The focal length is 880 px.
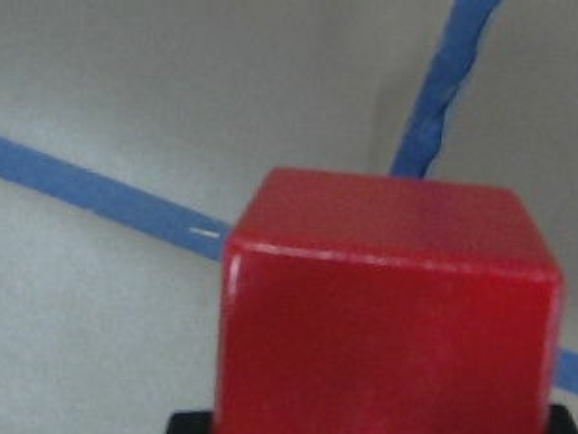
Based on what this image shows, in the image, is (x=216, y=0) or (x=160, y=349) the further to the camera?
(x=160, y=349)

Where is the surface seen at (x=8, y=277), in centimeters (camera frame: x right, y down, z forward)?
(-7.1, 1.5, 22.8)

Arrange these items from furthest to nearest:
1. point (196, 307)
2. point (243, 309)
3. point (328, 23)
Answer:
point (196, 307) > point (328, 23) > point (243, 309)

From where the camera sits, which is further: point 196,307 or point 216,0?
point 196,307

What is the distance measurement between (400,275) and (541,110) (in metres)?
0.09

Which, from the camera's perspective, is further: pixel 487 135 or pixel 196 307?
pixel 196 307

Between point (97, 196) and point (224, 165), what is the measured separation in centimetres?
3.3

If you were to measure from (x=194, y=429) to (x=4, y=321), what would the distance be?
0.328 ft

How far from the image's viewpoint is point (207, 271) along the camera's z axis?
21.9 centimetres

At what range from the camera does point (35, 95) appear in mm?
214

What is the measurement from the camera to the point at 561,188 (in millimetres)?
200

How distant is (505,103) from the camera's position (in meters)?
0.20

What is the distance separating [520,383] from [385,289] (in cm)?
2.4

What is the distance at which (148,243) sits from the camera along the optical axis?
219 mm

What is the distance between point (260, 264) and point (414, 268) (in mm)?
22

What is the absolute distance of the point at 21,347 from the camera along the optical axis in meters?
0.23

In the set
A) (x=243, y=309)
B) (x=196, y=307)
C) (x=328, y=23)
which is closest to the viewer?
(x=243, y=309)

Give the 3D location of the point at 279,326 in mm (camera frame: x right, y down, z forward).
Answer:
(-1, 16, 129)

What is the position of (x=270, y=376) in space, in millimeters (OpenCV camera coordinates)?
(-3, 23, 131)

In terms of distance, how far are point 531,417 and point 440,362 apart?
15 mm

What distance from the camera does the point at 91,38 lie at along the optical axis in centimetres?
20.8

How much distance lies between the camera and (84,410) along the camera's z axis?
23.4cm

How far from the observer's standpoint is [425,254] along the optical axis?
4.97 inches
